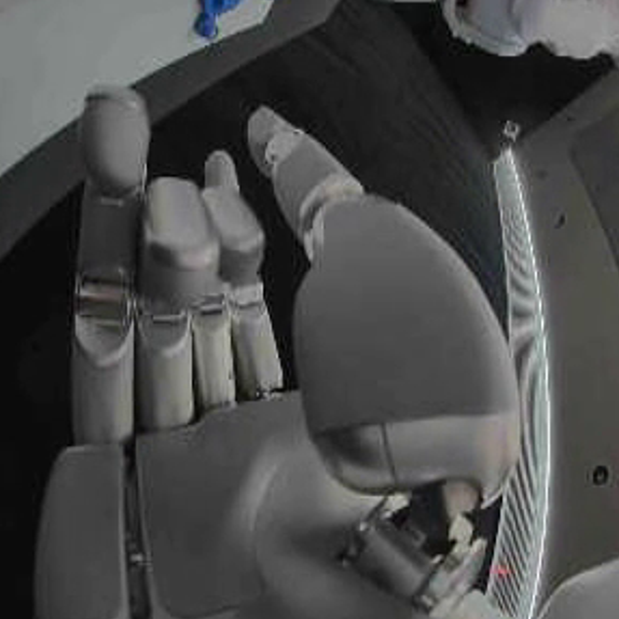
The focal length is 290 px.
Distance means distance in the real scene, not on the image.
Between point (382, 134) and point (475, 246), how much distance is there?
0.709 meters

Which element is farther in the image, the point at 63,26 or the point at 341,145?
the point at 341,145

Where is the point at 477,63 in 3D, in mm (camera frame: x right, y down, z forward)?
(1450, -1520, 1789)

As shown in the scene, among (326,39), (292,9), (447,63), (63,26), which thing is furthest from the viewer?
(447,63)

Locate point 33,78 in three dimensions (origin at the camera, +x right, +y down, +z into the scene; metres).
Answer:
(-0.166, -0.100, 0.096)

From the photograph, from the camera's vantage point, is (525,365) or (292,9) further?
(525,365)

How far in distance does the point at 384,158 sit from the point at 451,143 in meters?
0.852

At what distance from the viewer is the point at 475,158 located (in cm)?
178.6

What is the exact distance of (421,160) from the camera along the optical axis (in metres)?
1.251

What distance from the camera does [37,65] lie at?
9.3 cm

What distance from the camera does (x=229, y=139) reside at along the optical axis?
676 millimetres

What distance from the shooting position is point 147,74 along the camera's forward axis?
202mm

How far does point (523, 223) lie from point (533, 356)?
0.809m

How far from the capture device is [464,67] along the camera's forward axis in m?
1.854

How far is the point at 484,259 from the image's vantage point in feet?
4.618

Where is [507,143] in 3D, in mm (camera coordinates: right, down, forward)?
(1765, -1045, 2010)

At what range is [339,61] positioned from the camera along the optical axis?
107.2 cm

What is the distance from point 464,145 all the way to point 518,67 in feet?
2.874

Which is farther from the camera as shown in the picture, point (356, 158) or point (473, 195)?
point (473, 195)

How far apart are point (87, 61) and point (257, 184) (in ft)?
1.896

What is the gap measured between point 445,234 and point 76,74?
1.320 metres

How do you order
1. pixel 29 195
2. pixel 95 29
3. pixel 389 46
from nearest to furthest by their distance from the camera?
pixel 95 29 < pixel 29 195 < pixel 389 46

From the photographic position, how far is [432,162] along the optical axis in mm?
1316
